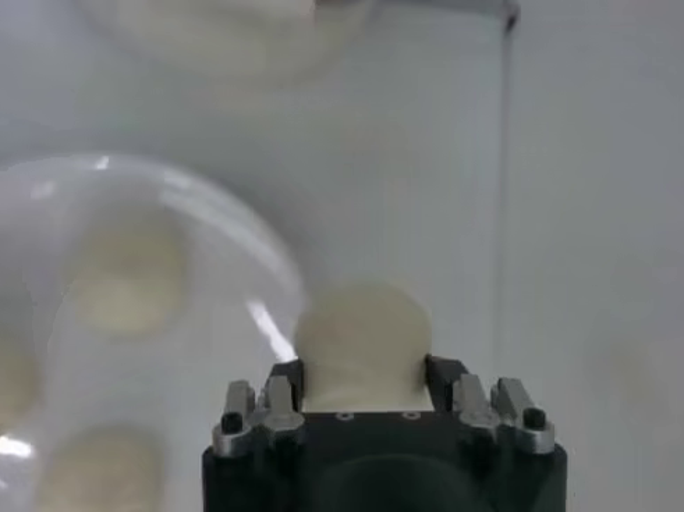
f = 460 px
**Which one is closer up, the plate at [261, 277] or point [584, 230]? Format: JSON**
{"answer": "plate at [261, 277]"}

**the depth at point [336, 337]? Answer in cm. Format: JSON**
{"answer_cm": 22.2}

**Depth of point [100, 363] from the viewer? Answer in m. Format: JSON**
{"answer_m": 0.316}

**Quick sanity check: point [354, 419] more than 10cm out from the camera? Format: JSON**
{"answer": true}

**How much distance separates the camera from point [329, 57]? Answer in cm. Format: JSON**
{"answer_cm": 39.3}

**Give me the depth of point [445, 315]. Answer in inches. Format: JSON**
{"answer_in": 17.0}

